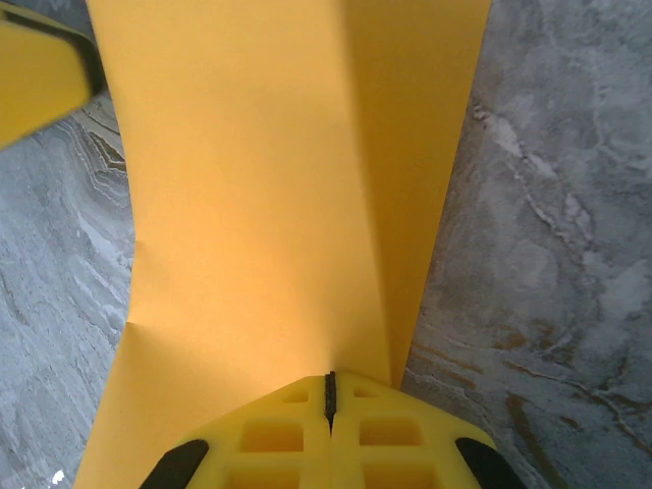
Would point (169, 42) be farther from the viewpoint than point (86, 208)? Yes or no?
No

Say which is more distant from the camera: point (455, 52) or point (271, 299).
Point (271, 299)

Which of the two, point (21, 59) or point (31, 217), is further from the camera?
Point (31, 217)

